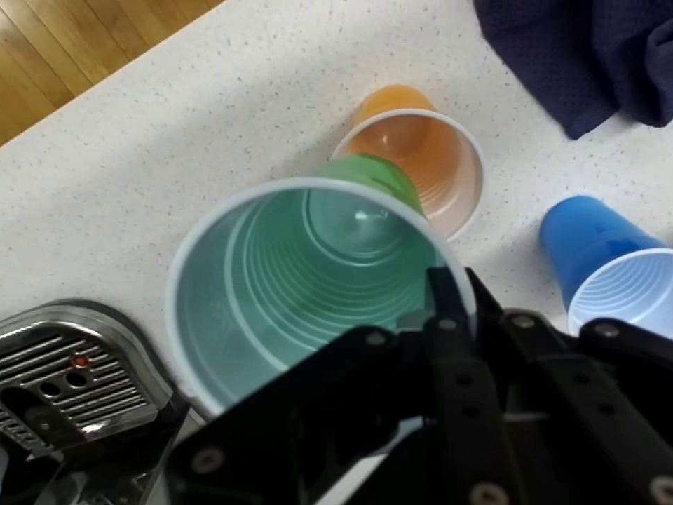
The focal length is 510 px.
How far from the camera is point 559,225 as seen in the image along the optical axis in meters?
0.391

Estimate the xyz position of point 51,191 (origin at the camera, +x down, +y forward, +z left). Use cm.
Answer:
(-5.0, 43.3, 23.3)

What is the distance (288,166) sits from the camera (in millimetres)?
412

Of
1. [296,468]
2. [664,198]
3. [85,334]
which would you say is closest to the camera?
[296,468]

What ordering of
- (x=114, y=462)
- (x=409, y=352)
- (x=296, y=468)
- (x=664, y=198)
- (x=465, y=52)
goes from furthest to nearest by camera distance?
1. (x=114, y=462)
2. (x=664, y=198)
3. (x=465, y=52)
4. (x=409, y=352)
5. (x=296, y=468)

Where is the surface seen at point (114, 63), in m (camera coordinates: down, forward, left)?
(-0.433, 1.202, 0.506)

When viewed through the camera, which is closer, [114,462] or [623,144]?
[623,144]

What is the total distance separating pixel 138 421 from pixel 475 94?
1.401 ft

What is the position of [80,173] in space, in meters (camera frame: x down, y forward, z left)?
(-0.063, 0.423, 0.205)

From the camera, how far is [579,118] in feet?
1.233

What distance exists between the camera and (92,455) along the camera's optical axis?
0.543 metres

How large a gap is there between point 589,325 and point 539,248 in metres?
0.342

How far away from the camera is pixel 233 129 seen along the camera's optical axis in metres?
0.398

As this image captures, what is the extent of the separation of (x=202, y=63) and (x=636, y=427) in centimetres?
36.6

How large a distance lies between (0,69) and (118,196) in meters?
1.044

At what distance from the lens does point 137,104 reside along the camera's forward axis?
0.391 meters

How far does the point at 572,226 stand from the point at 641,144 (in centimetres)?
8.9

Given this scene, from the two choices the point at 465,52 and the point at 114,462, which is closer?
the point at 465,52

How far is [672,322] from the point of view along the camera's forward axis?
1.146 ft

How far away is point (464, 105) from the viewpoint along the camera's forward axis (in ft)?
1.248

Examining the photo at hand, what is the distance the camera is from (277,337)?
0.212 m

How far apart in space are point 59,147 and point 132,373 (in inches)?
8.13

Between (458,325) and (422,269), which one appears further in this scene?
(422,269)
